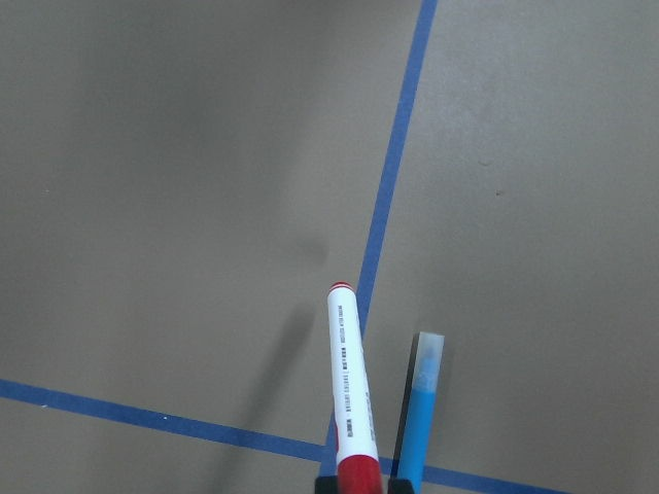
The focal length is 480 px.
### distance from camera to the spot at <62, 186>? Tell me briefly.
Seen from the camera, the spot at <62, 186> lies at a depth of 28.7 centimeters.

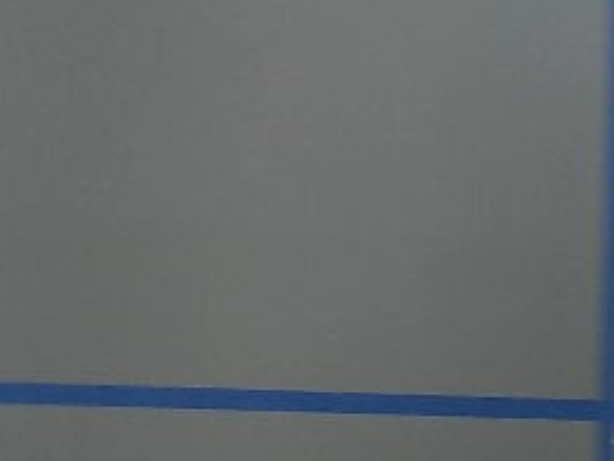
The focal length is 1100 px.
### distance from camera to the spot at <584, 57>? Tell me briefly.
Seen from the camera, the spot at <584, 57> lies at a depth of 55.3 centimeters.

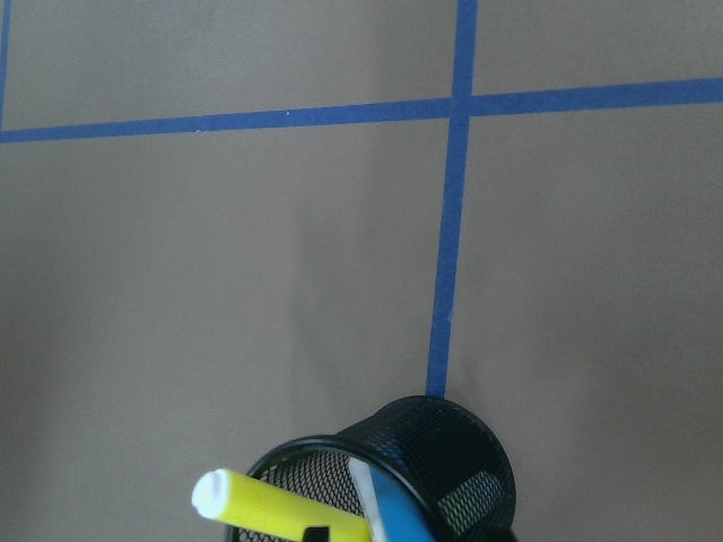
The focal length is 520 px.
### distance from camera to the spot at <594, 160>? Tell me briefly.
Seen from the camera, the spot at <594, 160> lies at a depth of 22.7 centimeters.

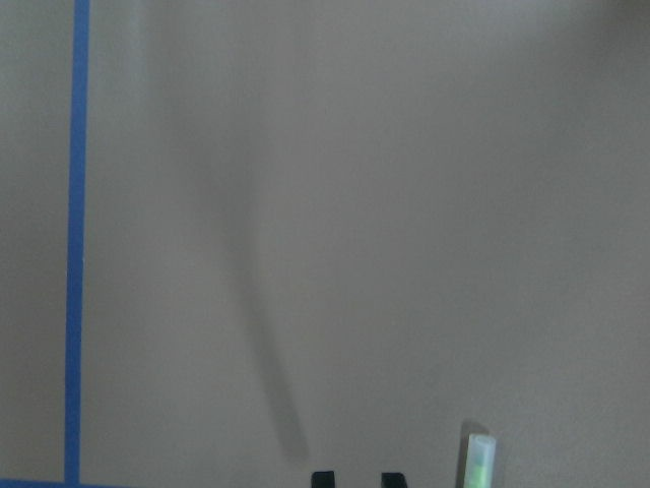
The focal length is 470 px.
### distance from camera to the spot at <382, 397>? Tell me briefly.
Seen from the camera, the spot at <382, 397> lies at a depth of 28.8 centimeters.

